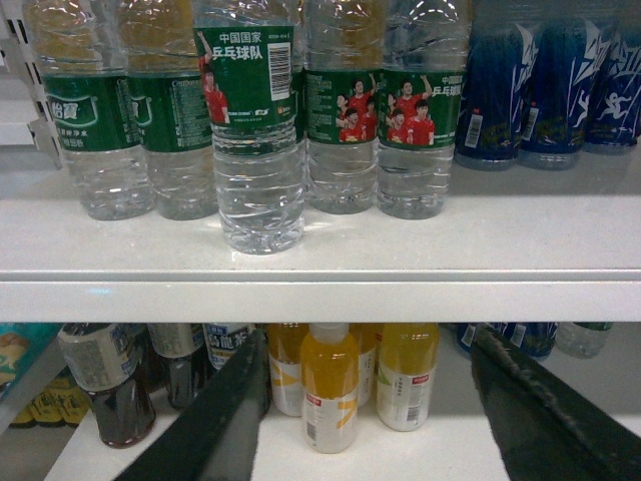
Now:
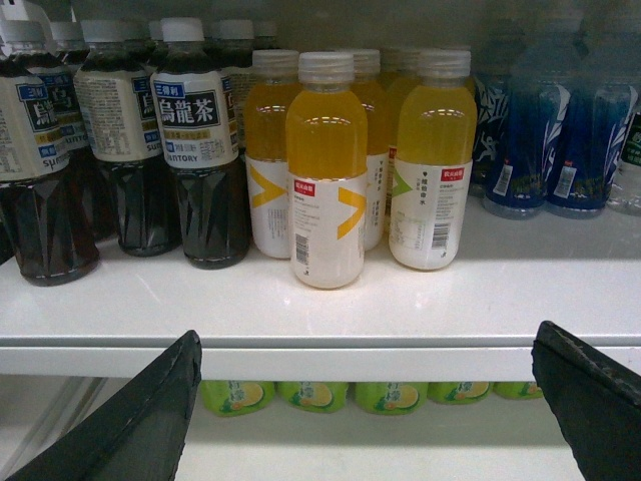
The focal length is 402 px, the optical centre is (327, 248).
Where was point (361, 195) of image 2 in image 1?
[353, 400]
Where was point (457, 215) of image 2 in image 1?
[425, 400]
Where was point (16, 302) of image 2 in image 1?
[100, 464]
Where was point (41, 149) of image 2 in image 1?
[123, 365]
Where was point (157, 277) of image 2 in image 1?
hidden
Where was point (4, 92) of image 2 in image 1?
[103, 340]
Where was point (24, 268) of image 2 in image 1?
[103, 435]
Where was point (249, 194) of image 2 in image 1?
[271, 377]
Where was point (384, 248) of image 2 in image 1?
[372, 406]
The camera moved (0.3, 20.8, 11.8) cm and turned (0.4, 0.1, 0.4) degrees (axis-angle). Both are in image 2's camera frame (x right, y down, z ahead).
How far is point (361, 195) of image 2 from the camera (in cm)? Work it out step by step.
Match in image 1: (353, 400)
Lens distortion: small
Corrected for the turn = (353, 400) rotated by (-0.4, -0.1, -0.4) degrees = (353, 403)
Shift in y = 403 - 195 = 208 px
Pixels from centre = 403 - 248 = 155 px
Depth = (focal length * move down - pixels from centre * move ahead) / shift = (402 * 20.8 - 155 * 11.8) / 208 = (8361.6 - 1829) / 208 = 6532.6 / 208 = 31.4 cm
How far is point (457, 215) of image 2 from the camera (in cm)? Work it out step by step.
Match in image 1: (425, 400)
Lens distortion: small
Corrected for the turn = (425, 400) rotated by (-0.4, -0.1, -0.4) degrees = (426, 402)
Shift in y = 402 - 215 = 187 px
Pixels from centre = 402 - 248 = 154 px
Depth = (focal length * move down - pixels from centre * move ahead) / shift = (402 * 20.8 - 154 * 11.8) / 187 = (8361.6 - 1817.2) / 187 = 6544.4 / 187 = 35.0 cm
